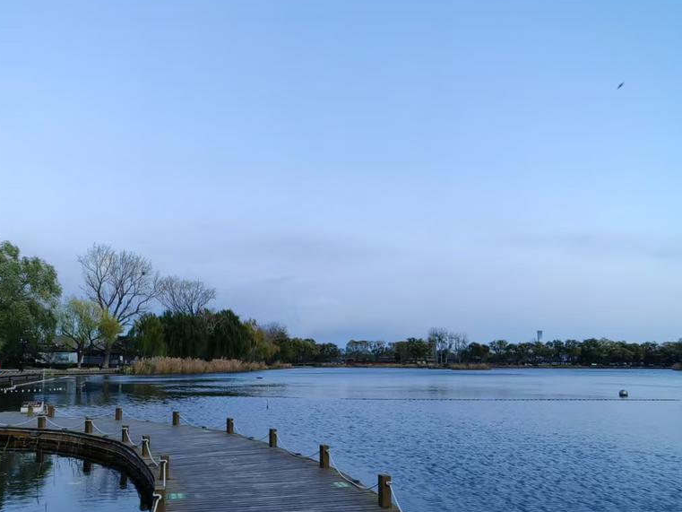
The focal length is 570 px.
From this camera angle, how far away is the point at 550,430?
23729 mm

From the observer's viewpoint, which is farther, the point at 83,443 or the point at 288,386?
the point at 288,386

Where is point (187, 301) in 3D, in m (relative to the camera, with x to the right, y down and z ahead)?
(-20.51, 6.26, 74.23)

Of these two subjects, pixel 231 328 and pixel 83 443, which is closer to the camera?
pixel 83 443

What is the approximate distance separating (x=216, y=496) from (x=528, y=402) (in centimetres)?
3279

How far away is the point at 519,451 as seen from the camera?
18205 mm

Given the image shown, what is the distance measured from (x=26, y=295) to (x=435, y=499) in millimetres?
50275

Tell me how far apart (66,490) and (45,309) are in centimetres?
4538

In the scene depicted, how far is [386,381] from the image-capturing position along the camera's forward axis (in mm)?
69094

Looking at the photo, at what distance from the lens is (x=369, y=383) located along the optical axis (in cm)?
6469

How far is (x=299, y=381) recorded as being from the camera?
63062mm

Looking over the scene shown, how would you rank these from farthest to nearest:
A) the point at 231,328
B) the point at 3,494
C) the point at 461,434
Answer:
the point at 231,328 → the point at 461,434 → the point at 3,494

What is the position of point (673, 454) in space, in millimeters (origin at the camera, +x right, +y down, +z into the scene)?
(10498, 6372, 18573)

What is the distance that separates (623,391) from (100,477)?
43258mm

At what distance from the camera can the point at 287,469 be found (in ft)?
37.7

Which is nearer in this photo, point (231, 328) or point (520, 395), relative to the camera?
point (520, 395)

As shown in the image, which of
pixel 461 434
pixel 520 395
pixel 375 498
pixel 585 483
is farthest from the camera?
pixel 520 395

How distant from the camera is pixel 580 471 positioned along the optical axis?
1528cm

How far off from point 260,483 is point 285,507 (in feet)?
5.66

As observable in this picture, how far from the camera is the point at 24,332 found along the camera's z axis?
5018cm

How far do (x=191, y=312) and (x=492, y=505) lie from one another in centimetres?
6591

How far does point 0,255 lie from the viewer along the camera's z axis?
5065 centimetres

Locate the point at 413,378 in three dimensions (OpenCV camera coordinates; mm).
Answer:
(9590, 16782, 76696)
